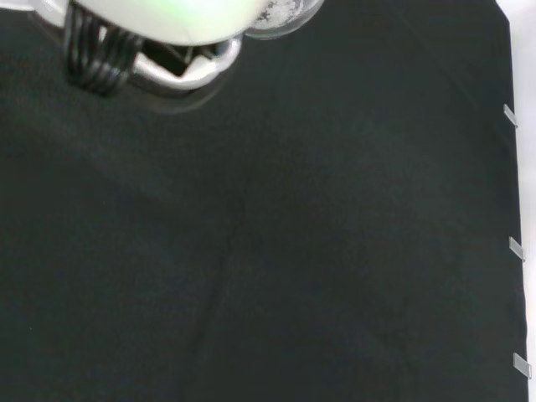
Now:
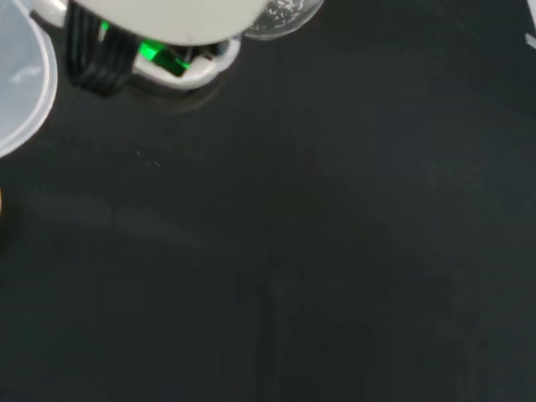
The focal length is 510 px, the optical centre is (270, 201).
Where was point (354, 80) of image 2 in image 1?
[349, 92]
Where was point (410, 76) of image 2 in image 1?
[398, 106]
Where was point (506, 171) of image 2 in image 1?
[458, 220]
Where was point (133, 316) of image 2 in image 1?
[86, 244]
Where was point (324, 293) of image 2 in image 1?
[274, 279]
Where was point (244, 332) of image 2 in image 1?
[191, 293]
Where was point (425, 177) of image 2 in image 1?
[390, 201]
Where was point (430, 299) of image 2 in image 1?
[367, 315]
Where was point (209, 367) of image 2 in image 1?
[148, 316]
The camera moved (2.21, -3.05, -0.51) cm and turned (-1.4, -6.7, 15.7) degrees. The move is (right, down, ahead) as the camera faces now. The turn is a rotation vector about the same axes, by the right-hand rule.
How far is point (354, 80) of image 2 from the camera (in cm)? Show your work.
In image 1: (349, 92)
Lens distortion: small
Without the rotation = (349, 92) rotated by (1.4, 6.7, -15.7) degrees = (376, 50)
Disparity in y = 50 - 80 = -30 px
Pixels from centre = 50 - 201 = -151 px
Depth = (focal length · move down - pixels from centre · move ahead) / disparity = (510 · (-3.05) - (-151) · (-0.51)) / (-30) = (-1555.5 - 77.01) / (-30) = -1632.51 / (-30) = 54.4 cm
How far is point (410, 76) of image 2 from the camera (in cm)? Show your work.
In image 1: (398, 106)
Lens distortion: small
Without the rotation = (398, 106) rotated by (1.4, 6.7, -15.7) degrees = (430, 49)
Disparity in y = 49 - 76 = -27 px
Pixels from centre = 49 - 201 = -152 px
Depth = (focal length · move down - pixels from centre · move ahead) / disparity = (510 · (-3.05) - (-152) · (-0.51)) / (-27) = (-1555.5 - 77.52) / (-27) = -1633.02 / (-27) = 60.5 cm
